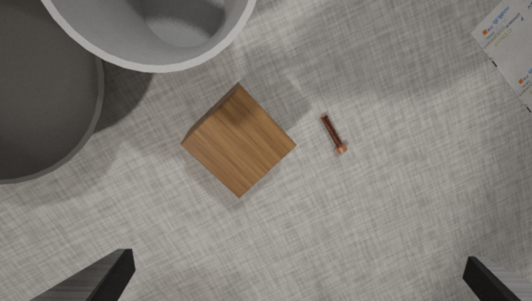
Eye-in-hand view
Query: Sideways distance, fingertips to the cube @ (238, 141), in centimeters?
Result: It's 3.0 cm left.
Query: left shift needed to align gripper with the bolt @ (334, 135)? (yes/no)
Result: No.
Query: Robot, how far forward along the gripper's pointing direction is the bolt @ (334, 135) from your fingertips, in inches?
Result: It's 5.9 in.
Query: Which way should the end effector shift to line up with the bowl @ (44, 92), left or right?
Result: I'm going with left.
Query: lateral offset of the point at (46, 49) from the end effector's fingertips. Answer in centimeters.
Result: Maybe 16.1 cm left.
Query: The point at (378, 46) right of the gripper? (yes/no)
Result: Yes.
